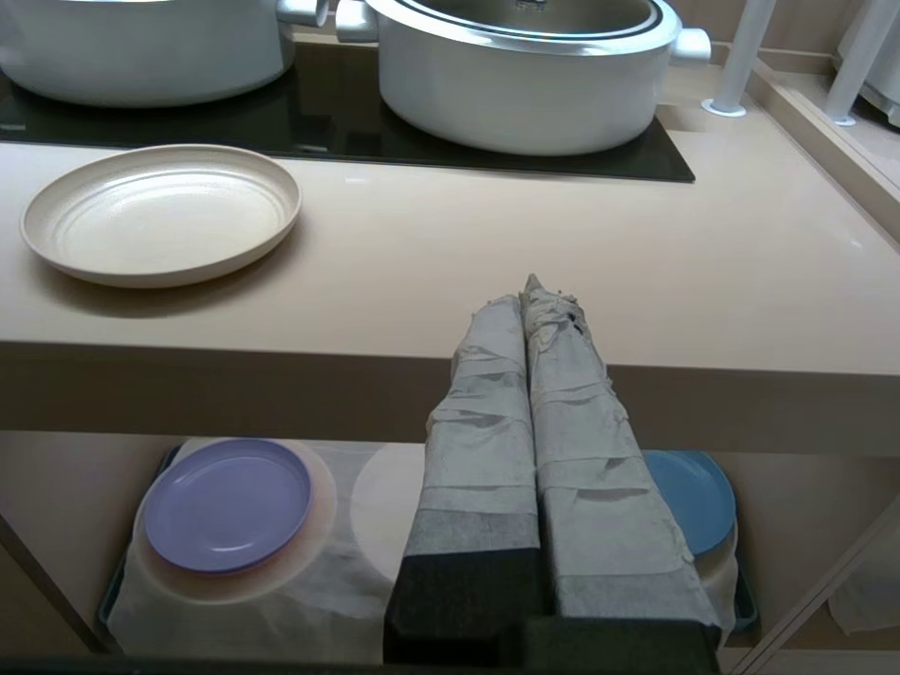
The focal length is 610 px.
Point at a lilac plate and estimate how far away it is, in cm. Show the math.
Position in the image: (228, 503)
Endpoints: (146, 505), (309, 505)
Apparent size = 309 - 146 = 163 px
Actual size ≈ 19.2 cm
Distance = focal length × actual size / apparent size = 610 × 19.2 / 163 = 71.9 cm
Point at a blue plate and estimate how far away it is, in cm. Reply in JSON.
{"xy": [691, 480], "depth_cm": 81.6}
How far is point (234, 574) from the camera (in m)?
0.691
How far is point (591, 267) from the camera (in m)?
0.479
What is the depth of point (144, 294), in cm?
41.5
